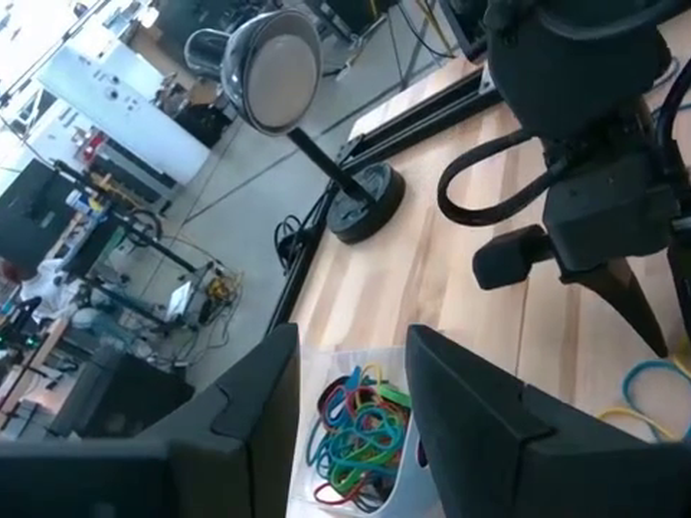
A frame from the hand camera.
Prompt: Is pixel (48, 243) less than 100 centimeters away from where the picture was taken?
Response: Nope.

